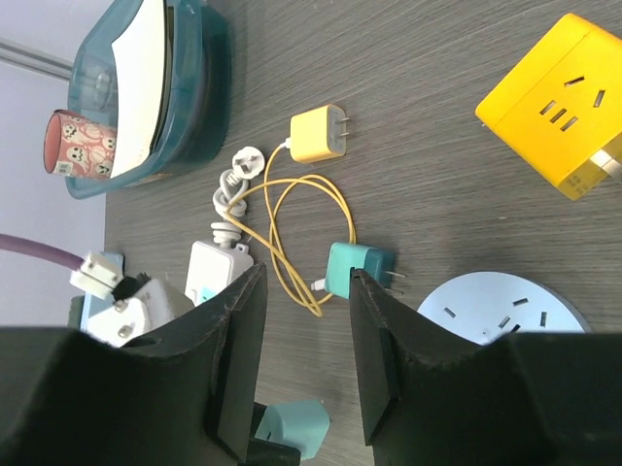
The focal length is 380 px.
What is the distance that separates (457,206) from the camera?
0.857 ft

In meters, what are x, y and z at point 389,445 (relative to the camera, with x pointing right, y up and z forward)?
(0.015, -0.043, 0.076)

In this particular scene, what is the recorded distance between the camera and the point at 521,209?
0.767 ft

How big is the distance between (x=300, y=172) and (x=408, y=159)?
11.4 centimetres

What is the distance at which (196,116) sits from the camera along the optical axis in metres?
0.402

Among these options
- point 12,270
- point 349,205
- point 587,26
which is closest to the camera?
point 587,26

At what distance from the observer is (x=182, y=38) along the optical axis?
14.75 inches

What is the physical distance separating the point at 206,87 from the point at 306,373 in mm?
314

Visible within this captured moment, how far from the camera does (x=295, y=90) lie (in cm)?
37.6

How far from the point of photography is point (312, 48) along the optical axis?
1.193 ft

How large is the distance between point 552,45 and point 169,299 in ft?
0.698

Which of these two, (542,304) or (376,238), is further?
(376,238)

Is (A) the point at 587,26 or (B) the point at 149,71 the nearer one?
(A) the point at 587,26

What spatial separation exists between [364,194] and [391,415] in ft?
0.835

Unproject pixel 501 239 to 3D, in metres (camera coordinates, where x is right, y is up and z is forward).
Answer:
(0.120, -0.004, 0.240)

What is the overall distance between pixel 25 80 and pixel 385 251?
29.43 inches

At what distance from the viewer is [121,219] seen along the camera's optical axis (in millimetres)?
648

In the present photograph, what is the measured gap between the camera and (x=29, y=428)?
0.032 metres

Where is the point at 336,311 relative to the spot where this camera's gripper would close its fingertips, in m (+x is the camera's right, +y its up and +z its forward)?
(0.024, -0.049, 0.176)

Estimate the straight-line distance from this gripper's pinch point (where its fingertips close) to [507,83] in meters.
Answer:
0.141

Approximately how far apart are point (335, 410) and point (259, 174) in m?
0.241

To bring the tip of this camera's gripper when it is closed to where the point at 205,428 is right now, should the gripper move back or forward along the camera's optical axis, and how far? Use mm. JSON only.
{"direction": "back", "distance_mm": 78}

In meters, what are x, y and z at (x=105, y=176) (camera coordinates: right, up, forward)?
(-0.307, 0.084, 0.561)

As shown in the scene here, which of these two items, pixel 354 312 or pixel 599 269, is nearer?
pixel 354 312

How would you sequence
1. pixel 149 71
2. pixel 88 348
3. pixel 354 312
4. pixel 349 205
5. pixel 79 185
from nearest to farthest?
pixel 88 348 < pixel 354 312 < pixel 349 205 < pixel 149 71 < pixel 79 185

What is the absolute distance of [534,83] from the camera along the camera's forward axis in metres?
0.180

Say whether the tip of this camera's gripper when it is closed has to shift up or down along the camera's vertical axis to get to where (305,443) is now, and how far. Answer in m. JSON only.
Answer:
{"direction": "down", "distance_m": 0.134}
